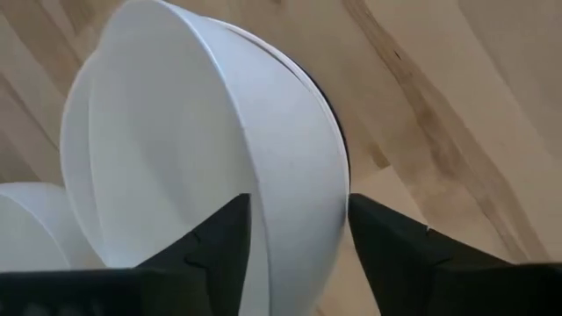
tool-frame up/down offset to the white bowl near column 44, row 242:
down by 4 inches
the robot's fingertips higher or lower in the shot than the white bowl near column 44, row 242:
higher
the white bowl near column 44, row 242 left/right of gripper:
left
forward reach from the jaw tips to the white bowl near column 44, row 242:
4 inches
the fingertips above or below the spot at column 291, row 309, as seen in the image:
above
